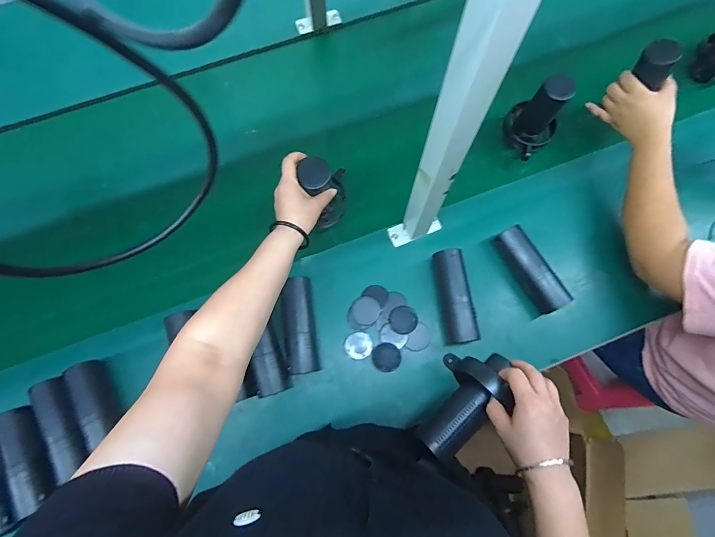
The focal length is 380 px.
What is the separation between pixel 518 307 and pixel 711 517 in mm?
1268

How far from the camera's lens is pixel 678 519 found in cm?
107.1

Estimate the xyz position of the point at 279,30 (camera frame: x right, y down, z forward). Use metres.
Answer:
(-0.176, -0.538, 0.862)

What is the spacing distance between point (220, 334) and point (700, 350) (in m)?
0.824

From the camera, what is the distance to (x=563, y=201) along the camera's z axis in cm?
77.5

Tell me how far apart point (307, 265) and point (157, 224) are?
0.348 m

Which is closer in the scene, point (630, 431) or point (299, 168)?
point (299, 168)

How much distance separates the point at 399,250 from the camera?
729mm

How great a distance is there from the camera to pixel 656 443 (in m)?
1.222

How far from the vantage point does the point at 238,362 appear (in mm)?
418

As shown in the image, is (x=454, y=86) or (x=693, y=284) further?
(x=693, y=284)

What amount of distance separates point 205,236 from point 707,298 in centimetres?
89.7

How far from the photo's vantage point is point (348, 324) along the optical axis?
0.693 meters

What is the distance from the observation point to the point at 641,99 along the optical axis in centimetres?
64.1

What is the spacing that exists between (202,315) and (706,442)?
1.424 meters

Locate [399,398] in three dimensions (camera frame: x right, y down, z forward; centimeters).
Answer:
(7.2, 22.0, 64.7)

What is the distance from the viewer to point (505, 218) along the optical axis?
74.3 cm

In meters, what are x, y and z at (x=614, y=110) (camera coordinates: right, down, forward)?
(0.464, -0.284, 0.688)

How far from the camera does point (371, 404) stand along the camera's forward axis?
0.645 meters

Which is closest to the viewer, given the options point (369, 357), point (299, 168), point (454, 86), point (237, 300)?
point (454, 86)

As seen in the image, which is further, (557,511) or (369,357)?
(369,357)

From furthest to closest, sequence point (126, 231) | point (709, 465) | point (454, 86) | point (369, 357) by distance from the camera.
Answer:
1. point (709, 465)
2. point (126, 231)
3. point (369, 357)
4. point (454, 86)

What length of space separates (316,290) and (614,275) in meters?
0.576
